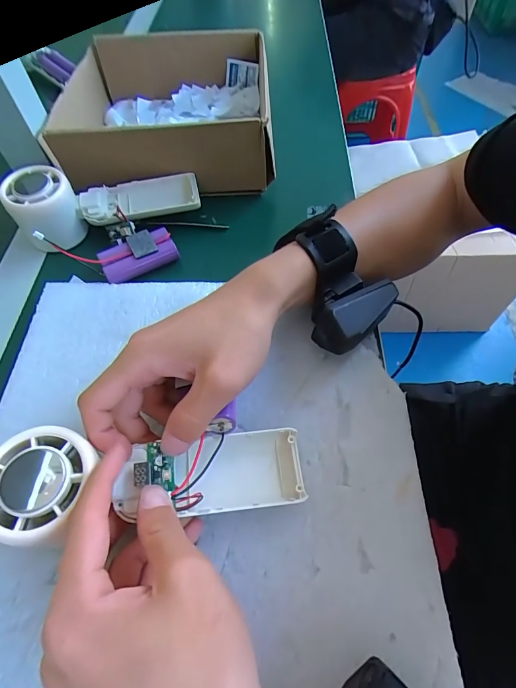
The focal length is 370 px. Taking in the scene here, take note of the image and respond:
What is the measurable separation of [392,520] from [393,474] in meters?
0.026

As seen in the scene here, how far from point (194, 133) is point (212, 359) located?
9.27 inches

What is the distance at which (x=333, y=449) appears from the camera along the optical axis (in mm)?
238

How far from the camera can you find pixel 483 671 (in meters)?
0.332

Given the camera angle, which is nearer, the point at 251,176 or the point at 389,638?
the point at 389,638

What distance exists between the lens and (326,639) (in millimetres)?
189

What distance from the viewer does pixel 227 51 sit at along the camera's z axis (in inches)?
18.11

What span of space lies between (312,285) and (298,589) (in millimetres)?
179

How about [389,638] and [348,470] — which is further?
[348,470]

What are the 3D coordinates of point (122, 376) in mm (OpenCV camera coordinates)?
(-71, 17, 196)

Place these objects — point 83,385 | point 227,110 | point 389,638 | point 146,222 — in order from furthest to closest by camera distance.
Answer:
point 227,110 → point 146,222 → point 83,385 → point 389,638

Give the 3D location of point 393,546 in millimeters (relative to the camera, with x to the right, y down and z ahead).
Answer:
(76, 114, 210)

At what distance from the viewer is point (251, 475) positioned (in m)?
0.222

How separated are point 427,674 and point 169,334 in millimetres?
212

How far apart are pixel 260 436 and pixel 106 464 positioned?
0.291 feet

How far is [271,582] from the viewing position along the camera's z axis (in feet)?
0.666

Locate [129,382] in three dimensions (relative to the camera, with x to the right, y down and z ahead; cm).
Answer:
(-6.8, 2.0, 19.8)

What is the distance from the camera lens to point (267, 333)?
21.3 centimetres

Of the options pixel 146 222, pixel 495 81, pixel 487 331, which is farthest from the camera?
pixel 495 81

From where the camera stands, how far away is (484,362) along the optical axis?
117.6cm

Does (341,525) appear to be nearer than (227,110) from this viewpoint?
Yes

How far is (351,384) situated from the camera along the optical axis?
10.29 inches

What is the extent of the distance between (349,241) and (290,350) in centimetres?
8.8
